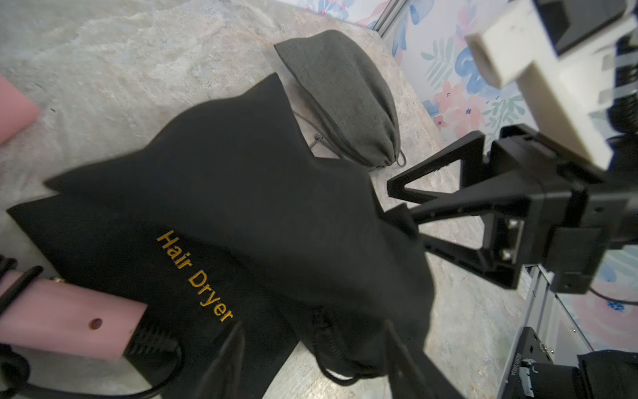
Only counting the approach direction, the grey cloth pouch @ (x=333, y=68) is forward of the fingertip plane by 30.7 cm.
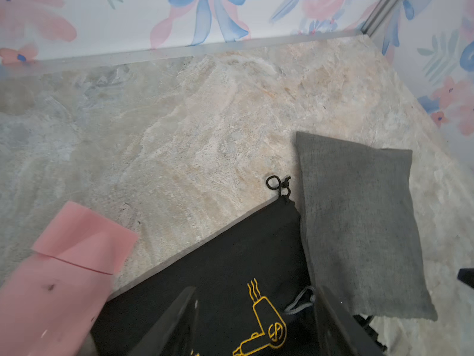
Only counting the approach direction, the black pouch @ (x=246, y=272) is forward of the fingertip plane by 10.2 cm.
